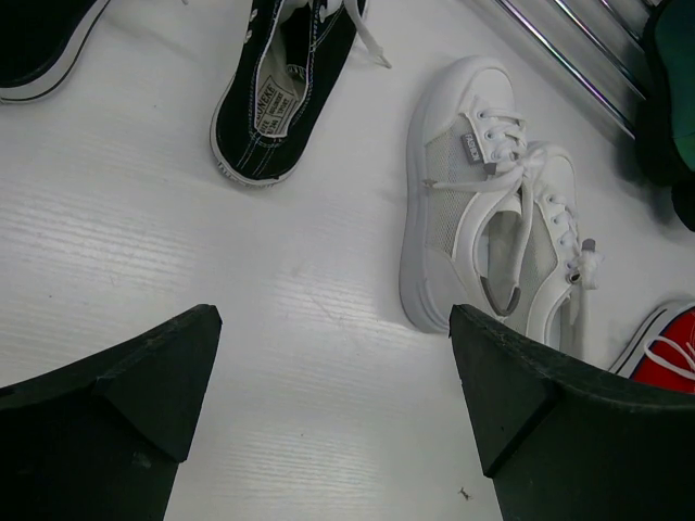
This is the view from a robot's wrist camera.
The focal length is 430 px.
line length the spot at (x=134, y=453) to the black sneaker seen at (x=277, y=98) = 0.267 metres
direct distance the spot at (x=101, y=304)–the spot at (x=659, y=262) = 0.574 metres
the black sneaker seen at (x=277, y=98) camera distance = 0.305 metres
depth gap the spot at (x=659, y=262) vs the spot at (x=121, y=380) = 0.412 metres
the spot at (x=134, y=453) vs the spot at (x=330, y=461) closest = the spot at (x=134, y=453)
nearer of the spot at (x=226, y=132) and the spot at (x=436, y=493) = the spot at (x=226, y=132)
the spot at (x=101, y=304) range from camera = 0.258 metres
